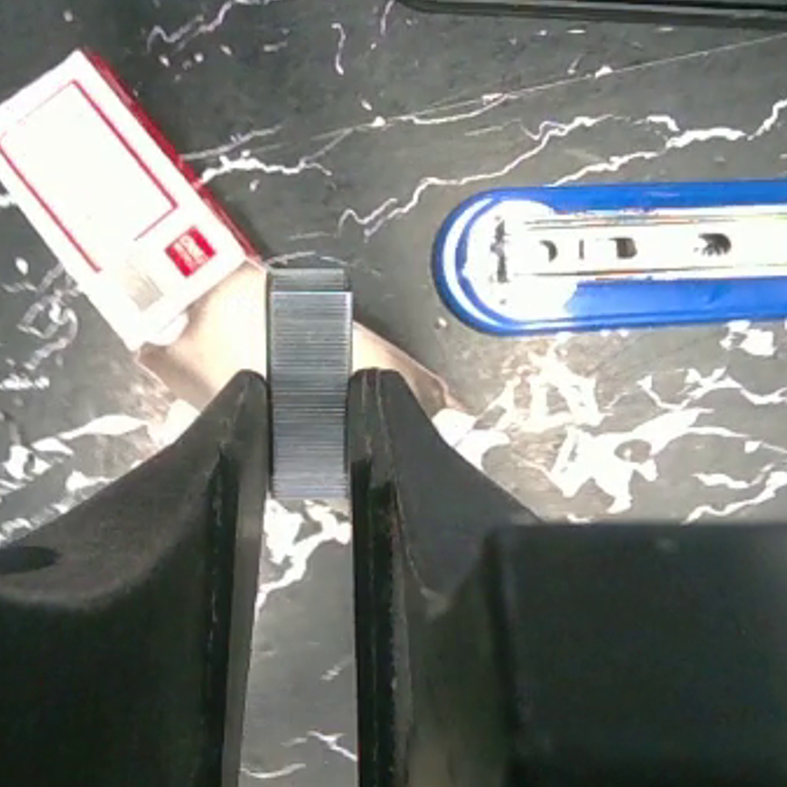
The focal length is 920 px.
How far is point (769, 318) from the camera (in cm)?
22.7
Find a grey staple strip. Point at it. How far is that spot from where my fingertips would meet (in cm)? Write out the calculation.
Where the fingertips would meet: at (313, 387), depth: about 14.9 cm
Grey staple strip: at (307, 304), depth: about 13.7 cm
Ahead = object depth - fingertip depth = 13.7 - 14.9 = -1.2 cm
Right of the fingertips: about 0.0 cm
Down from the fingertips: about -1.4 cm
Straight-line distance = sqrt(ahead^2 + right^2 + down^2) = sqrt((-1.2)^2 + 0.0^2 + (-1.4)^2) = 1.8 cm
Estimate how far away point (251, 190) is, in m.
0.241
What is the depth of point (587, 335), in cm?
23.3
